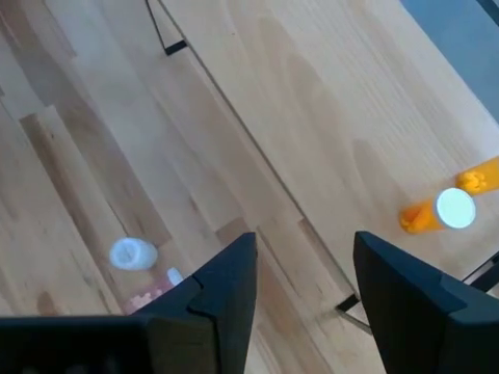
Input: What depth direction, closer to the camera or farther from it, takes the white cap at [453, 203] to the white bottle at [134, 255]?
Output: farther
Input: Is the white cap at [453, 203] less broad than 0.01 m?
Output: no
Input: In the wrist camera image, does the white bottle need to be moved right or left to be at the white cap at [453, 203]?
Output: right
